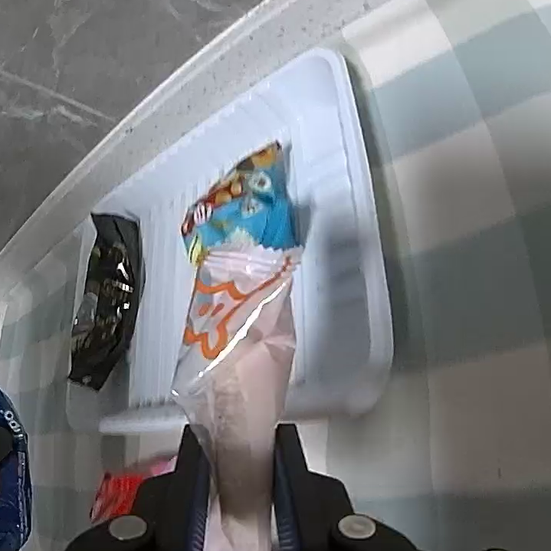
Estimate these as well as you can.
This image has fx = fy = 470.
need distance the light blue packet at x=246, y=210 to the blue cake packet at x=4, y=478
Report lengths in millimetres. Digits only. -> 199
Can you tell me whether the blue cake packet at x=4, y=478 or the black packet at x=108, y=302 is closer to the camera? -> blue cake packet
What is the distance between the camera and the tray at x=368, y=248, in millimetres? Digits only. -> 183
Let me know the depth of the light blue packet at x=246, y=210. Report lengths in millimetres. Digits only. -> 228
